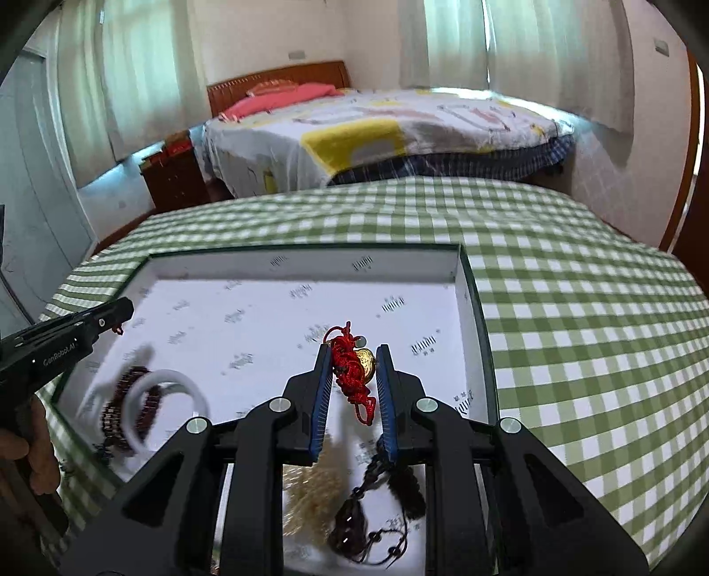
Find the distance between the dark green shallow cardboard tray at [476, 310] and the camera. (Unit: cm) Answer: 14.9 cm
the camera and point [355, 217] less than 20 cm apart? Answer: Nope
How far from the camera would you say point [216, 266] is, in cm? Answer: 24.2 cm
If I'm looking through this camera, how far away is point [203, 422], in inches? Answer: 2.4 in
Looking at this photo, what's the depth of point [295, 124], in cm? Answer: 55.8 cm
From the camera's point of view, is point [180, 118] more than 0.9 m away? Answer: Yep
